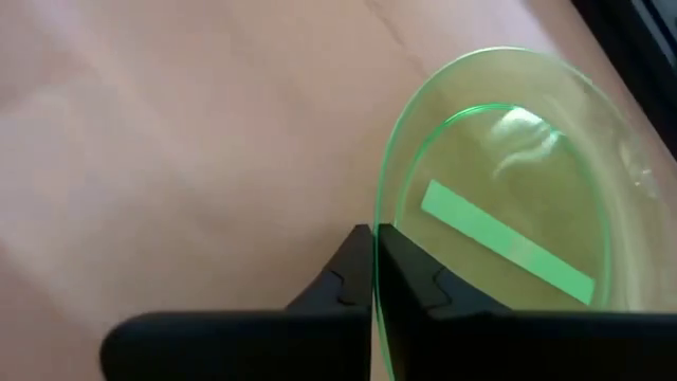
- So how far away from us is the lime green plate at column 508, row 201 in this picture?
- Roughly 15.4 centimeters.
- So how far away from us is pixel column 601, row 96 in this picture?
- Roughly 18.1 centimeters.
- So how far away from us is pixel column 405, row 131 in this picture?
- Roughly 14.3 centimeters.
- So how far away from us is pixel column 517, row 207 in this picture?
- Roughly 15.6 centimeters.
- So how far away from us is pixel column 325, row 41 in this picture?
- Roughly 13.7 centimeters.
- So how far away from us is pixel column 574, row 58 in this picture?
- Roughly 18.6 centimeters.
